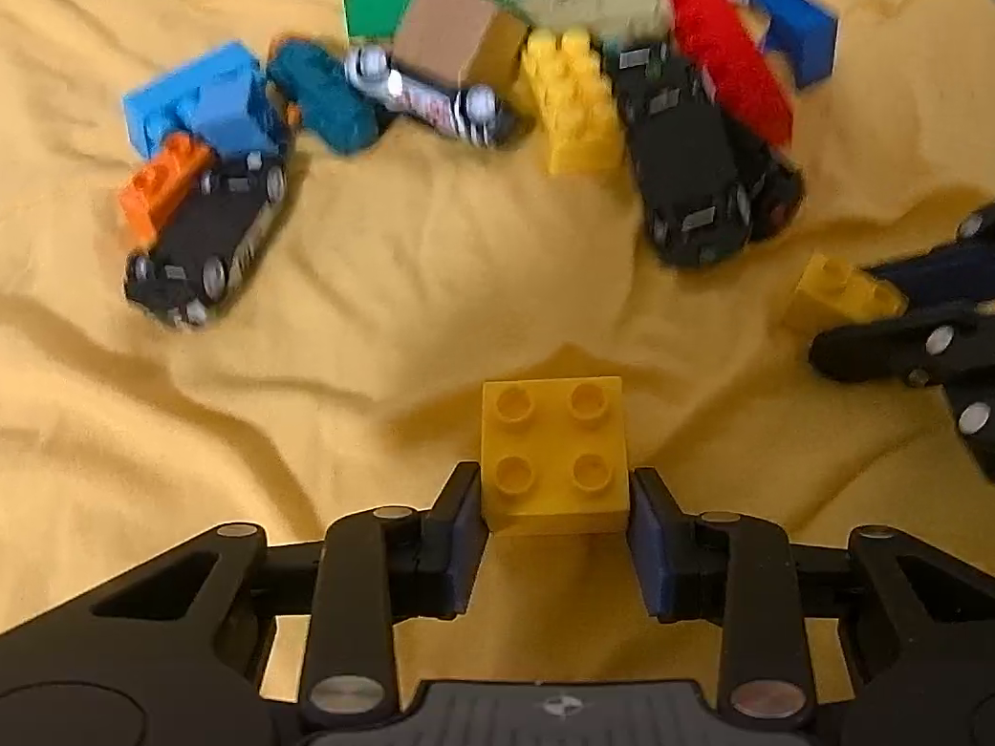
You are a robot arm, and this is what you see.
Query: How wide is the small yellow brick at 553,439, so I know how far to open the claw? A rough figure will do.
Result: about 3 cm
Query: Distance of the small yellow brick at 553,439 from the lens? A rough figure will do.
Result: about 15 cm
